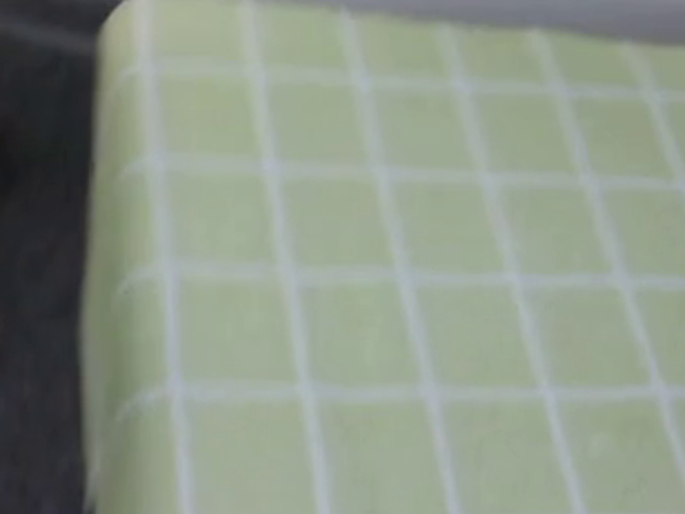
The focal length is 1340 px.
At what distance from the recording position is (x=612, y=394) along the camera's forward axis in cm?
43.5

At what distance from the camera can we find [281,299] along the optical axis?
1.421ft

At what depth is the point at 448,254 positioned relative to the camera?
459 millimetres

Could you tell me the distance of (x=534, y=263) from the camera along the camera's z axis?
0.464m

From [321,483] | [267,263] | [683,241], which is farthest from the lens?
[683,241]

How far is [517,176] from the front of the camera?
490 mm

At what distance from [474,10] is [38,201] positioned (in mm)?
897

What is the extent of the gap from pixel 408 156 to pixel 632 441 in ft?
0.434

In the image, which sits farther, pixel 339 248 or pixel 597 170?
pixel 597 170

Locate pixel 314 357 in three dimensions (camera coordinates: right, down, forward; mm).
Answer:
(-9, 32, 422)

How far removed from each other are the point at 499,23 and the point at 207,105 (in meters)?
0.152

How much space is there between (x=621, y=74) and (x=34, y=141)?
3.278 ft

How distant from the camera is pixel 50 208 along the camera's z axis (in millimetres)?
1384

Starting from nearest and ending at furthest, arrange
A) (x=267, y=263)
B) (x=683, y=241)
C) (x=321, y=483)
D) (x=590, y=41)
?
(x=321, y=483), (x=267, y=263), (x=683, y=241), (x=590, y=41)

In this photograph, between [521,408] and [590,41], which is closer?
[521,408]

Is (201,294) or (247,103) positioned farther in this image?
(247,103)

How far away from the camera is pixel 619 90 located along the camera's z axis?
532mm

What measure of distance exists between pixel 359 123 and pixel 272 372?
0.118m

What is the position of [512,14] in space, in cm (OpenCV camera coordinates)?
(7.2, -10.2, 57.3)

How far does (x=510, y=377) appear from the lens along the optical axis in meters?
0.431

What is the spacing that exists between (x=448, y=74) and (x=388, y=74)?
0.079 feet

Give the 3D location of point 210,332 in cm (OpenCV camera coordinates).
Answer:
(-4.1, 2.4, 42.0)

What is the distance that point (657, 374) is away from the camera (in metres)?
0.443
